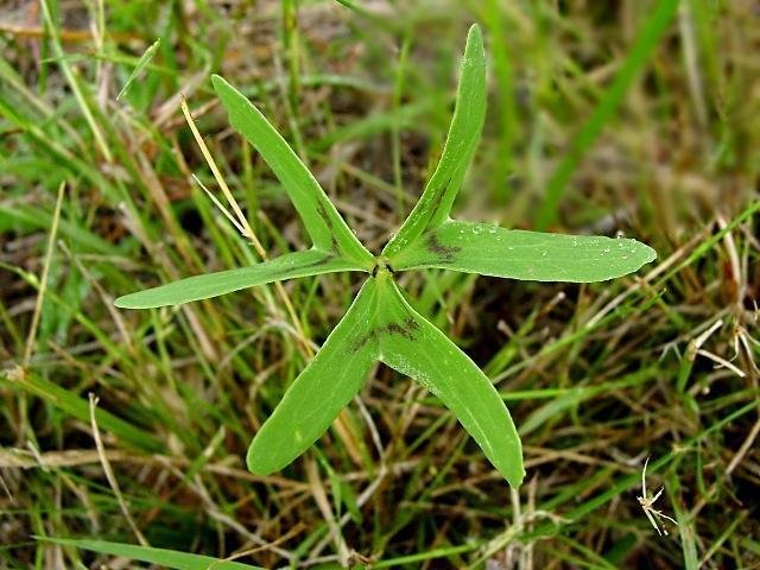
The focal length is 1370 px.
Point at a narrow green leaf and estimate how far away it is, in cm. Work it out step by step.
Location: (523, 254)
Opposite edges: (392, 259), (653, 259)
Size in the image = 653 − 392 = 261 px
Real size ≈ 3.9 cm
Depth = focal length × real size ÷ size in the image = 1370 × 3.9 ÷ 261 = 20.5 cm
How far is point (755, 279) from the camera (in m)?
0.26
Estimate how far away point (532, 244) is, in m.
0.20
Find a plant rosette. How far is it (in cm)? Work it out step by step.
Location: (382, 296)
Opposite edges: (116, 305), (648, 248)
Size in the image = √((648 − 116)² + (305 − 248)²) = 535 px
Real size ≈ 8.0 cm
Depth = focal length × real size ÷ size in the image = 1370 × 8.0 ÷ 535 = 20.5 cm
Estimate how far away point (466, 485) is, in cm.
26.1
